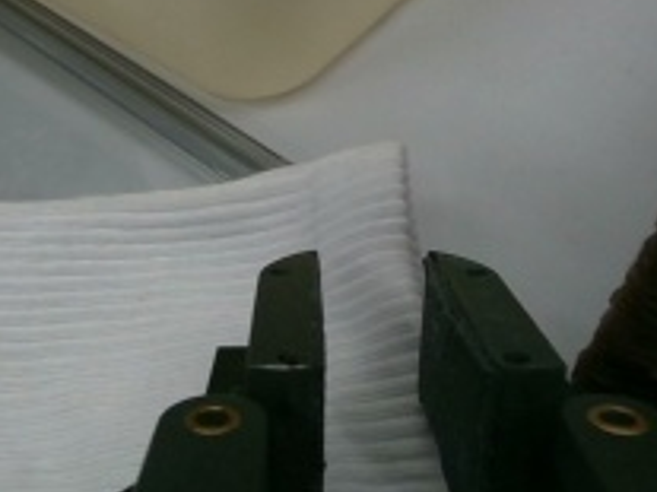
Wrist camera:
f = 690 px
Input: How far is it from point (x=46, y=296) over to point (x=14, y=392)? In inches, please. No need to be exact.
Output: 1 in
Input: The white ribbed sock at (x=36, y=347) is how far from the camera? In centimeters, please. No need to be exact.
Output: 13 cm
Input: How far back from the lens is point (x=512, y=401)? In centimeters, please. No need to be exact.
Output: 7 cm
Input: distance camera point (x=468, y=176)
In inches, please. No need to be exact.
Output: 7 in
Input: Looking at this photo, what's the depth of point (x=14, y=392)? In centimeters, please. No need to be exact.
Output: 13 cm
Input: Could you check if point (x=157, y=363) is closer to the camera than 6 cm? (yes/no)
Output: no
